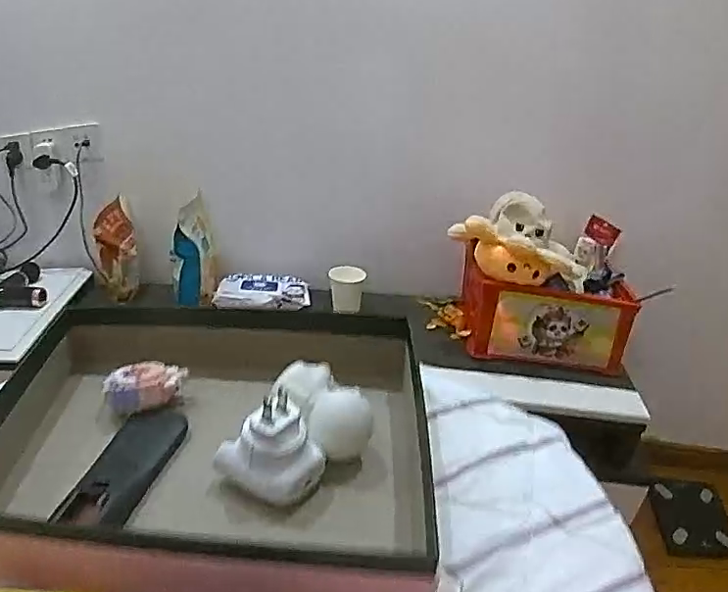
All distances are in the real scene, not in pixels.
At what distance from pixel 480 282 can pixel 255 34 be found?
0.637 metres

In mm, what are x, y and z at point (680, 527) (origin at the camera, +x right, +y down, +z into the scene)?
(844, 500, 1317)

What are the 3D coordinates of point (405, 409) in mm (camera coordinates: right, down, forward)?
(31, 82, 447)

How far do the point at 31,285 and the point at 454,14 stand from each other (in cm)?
108.6

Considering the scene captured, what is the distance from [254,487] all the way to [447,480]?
131 millimetres

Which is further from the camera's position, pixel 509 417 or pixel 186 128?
pixel 186 128

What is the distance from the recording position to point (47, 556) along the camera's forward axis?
10.22 inches

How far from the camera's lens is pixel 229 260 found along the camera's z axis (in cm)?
133.3

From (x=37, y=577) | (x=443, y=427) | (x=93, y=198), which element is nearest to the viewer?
(x=37, y=577)

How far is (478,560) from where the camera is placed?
0.331m

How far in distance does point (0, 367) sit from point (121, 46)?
2.318ft

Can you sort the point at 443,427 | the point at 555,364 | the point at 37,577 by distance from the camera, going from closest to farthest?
the point at 37,577, the point at 443,427, the point at 555,364

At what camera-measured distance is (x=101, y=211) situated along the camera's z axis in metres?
1.169

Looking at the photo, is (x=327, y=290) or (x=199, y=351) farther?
(x=327, y=290)

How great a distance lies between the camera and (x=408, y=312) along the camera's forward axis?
1.294 meters

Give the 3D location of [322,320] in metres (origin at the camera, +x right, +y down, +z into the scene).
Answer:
(-0.032, 0.019, 0.470)

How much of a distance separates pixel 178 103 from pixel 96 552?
1.093 m

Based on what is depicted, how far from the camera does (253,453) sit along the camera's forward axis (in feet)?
1.119

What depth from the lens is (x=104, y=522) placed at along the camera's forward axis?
30.7 centimetres

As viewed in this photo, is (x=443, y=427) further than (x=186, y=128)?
No

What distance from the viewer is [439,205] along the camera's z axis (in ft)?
4.209

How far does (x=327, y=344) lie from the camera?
474 mm

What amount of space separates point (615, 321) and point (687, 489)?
2.294 ft
